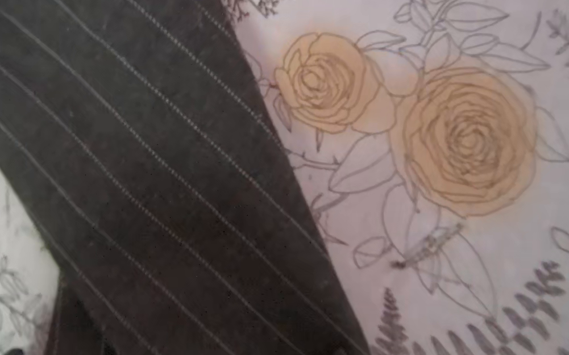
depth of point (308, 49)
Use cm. 11.3 cm
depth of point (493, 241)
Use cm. 12.3 cm
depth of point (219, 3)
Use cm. 10.2 cm
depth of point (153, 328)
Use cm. 9.2 cm
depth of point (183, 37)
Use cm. 9.7 cm
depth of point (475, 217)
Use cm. 12.2 cm
